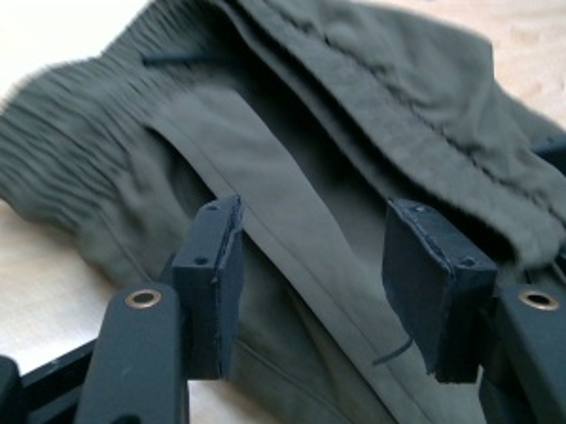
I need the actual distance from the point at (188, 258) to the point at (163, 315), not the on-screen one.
0.5 in
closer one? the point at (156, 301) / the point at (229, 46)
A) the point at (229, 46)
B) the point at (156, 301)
B
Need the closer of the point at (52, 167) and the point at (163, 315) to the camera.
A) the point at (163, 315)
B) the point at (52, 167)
A
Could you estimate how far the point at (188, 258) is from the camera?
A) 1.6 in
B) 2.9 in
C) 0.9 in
B
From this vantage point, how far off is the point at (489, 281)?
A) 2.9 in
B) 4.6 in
A
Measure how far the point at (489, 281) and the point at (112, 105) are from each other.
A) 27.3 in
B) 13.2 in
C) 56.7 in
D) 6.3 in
D
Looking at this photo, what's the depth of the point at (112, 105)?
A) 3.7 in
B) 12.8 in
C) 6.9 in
C
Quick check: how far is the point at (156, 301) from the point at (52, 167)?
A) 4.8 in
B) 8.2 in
A
